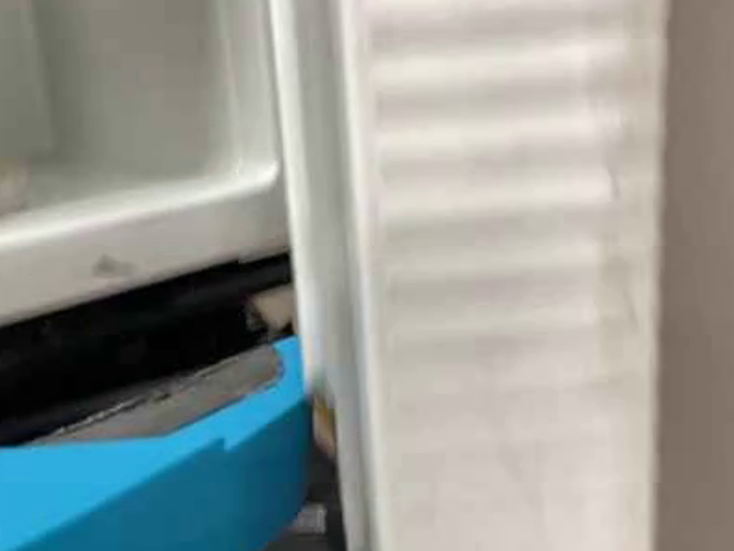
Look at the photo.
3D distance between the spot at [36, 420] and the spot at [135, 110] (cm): 20.6
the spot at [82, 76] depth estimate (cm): 50.6
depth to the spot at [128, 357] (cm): 35.9
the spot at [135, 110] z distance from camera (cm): 46.9
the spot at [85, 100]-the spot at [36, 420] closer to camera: spot at [36, 420]
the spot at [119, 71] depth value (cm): 47.2
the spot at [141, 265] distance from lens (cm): 36.8
